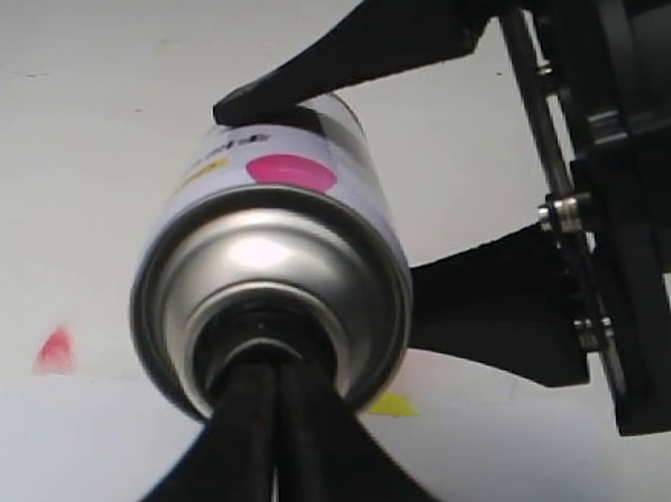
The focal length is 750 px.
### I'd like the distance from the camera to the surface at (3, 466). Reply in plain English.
The range from the camera to the surface at (3, 466) is 0.274 metres.

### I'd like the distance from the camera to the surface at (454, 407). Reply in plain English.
The range from the camera to the surface at (454, 407) is 0.315 metres.

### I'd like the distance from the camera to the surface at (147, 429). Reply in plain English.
The range from the camera to the surface at (147, 429) is 0.291 metres.

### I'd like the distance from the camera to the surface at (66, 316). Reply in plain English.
The range from the camera to the surface at (66, 316) is 0.327 metres.

